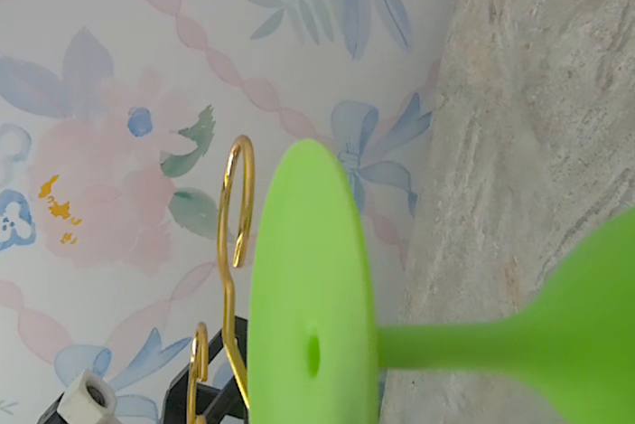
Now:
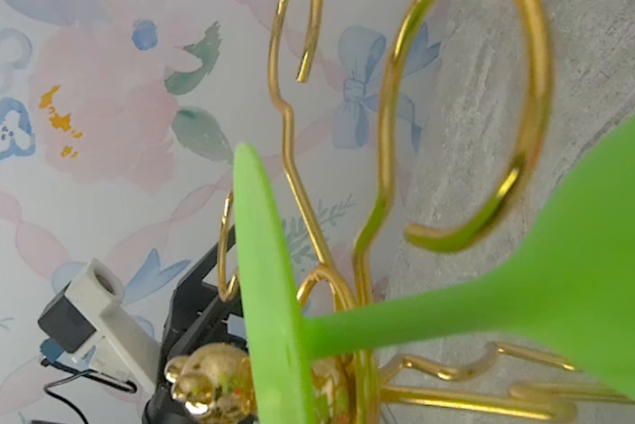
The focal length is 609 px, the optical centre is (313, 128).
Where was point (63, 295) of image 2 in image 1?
[55, 410]
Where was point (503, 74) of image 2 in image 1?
[490, 152]
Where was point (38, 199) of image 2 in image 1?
[39, 286]
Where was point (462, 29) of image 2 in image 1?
[450, 103]
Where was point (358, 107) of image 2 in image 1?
[353, 178]
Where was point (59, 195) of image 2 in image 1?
[59, 281]
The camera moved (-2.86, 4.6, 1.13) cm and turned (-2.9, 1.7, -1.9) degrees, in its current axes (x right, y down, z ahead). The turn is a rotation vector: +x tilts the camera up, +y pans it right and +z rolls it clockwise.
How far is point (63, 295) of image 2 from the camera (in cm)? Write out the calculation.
Match in image 1: (55, 410)
Lens distortion: small, but non-square pixels can throw off triangulation
Estimated depth ≈ 39.4 cm
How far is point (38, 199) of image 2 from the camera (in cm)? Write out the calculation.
Match in image 1: (39, 286)
Lens distortion: small, but non-square pixels can throw off triangulation
Estimated depth ≈ 65.1 cm
